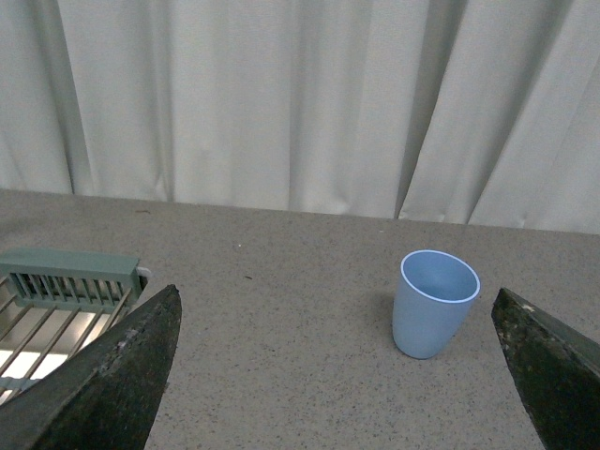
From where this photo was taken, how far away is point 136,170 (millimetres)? 641 mm
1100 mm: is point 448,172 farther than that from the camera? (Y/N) N
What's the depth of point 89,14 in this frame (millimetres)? 505 mm
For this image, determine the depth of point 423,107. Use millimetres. 565 mm
